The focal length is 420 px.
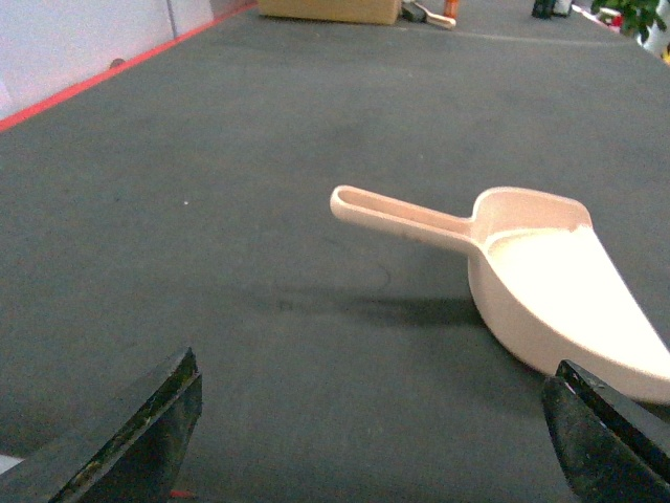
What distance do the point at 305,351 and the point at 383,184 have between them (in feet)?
0.99

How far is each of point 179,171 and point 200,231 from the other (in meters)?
0.17

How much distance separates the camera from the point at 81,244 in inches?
18.23

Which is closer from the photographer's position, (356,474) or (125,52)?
(356,474)

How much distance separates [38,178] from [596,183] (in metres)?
0.78

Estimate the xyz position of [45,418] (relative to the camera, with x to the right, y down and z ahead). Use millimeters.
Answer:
(-213, 111, 299)

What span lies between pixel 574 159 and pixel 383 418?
54.1 cm

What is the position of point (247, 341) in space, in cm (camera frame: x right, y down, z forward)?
(-8.3, 6.6, 35.8)

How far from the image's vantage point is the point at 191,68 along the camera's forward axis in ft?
3.53

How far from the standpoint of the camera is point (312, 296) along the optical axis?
1.327ft

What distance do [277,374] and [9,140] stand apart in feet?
2.23

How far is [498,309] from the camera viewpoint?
34.6 cm

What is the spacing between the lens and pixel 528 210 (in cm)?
46.9

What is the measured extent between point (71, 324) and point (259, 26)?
4.189 feet

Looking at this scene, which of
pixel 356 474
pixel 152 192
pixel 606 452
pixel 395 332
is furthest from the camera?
pixel 152 192

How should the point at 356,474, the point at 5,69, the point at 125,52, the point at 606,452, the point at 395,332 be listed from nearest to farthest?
the point at 606,452
the point at 356,474
the point at 395,332
the point at 5,69
the point at 125,52

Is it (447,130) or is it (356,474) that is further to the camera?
(447,130)

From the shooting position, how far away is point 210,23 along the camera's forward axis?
1.36m

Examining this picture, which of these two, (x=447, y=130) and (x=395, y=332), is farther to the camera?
(x=447, y=130)

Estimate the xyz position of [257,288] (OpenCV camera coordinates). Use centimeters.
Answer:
(-8.6, 2.5, 40.9)

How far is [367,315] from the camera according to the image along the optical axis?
385 millimetres

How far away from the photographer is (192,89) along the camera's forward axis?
37.08 inches

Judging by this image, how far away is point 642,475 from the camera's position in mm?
73
